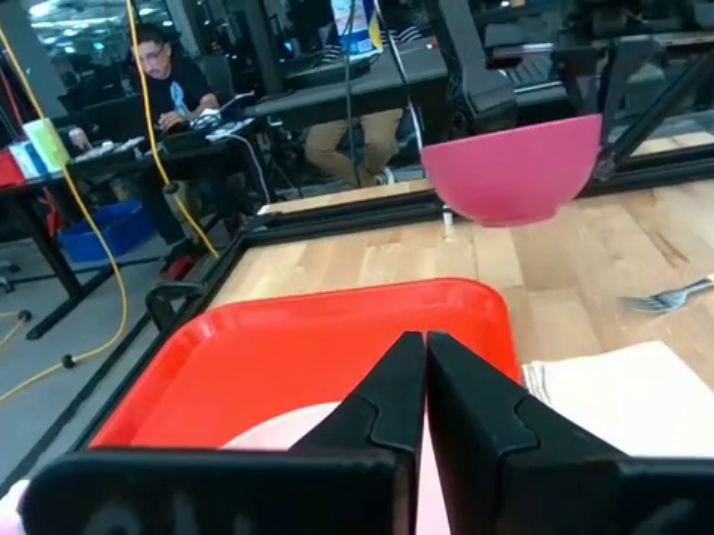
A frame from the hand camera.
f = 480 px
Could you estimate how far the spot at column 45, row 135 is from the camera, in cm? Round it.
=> 213 cm
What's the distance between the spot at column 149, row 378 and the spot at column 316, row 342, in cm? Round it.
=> 17 cm
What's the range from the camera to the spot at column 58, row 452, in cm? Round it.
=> 176 cm
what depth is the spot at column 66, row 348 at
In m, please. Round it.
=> 2.44 m
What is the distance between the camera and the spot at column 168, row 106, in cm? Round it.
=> 264 cm
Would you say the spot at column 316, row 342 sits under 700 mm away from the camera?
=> yes
